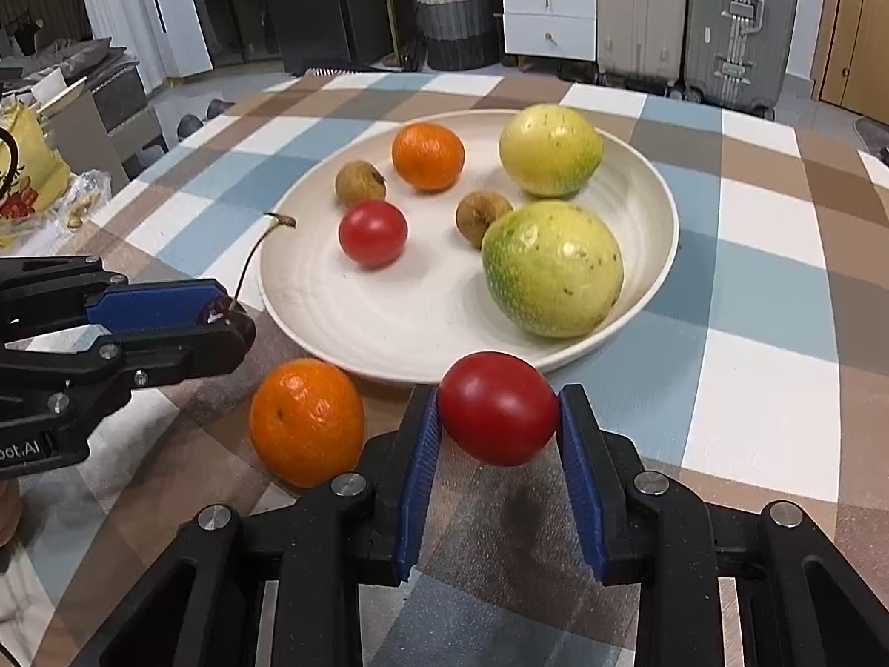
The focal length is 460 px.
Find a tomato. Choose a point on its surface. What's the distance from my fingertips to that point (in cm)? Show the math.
Where the fingertips would meet: at (501, 413), depth ≈ 12.9 cm
Tomato: at (498, 409), depth ≈ 10.7 cm
Ahead = object depth − fingertip depth = 10.7 − 12.9 = -2.2 cm
Right of the fingertips ≈ -0.1 cm
Down from the fingertips ≈ -0.7 cm
Straight-line distance = √(ahead² + right² + down²) = √((-2.2)² + (-0.1)² + (-0.7)²) = 2.3 cm
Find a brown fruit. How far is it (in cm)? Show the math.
Position in the image: (481, 208)
Edges: (461, 234), (497, 193)
Size in pixels = √((497 − 461)² + (234 − 193)²) = 55 px
True size ≈ 2.7 cm
Depth = focal length × true size / size in pixels = 460 × 2.7 / 55 = 22.6 cm
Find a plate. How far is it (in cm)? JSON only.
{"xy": [403, 322], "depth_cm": 20.7}
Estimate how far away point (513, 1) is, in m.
1.529
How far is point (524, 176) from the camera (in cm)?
24.5
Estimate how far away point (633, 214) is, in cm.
23.8
